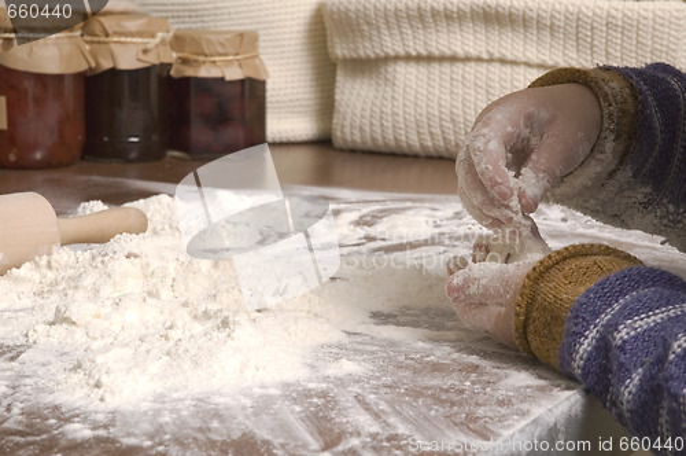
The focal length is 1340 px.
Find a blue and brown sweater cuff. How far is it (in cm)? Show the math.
Position in the image: (560, 294)
Opposite edges: (517, 345), (601, 245)
Apparent span = √((601 − 517)² + (345 − 245)²) = 131 px
Actual span ≈ 7.1 cm
Depth = focal length × actual span ÷ apparent span = 1340 × 7.1 ÷ 131 = 72.6 cm
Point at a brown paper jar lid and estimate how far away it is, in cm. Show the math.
Position in the image: (217, 55)
Opposite edges: (172, 50), (261, 59)
Apparent span = √((261 − 172)² + (59 − 50)²) = 89 px
Actual span ≈ 8.1 cm
Depth = focal length × actual span ÷ apparent span = 1340 × 8.1 ÷ 89 = 122.0 cm
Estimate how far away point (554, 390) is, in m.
0.713
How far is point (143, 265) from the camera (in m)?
0.816
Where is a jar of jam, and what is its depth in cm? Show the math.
Position in the image: (126, 88)
Opposite edges: (124, 161), (129, 14)
Apparent span = √((129 − 124)² + (161 − 14)²) = 147 px
Actual span ≈ 13.0 cm
Depth = focal length × actual span ÷ apparent span = 1340 × 13.0 ÷ 147 = 118.5 cm
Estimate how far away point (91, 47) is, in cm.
116.4
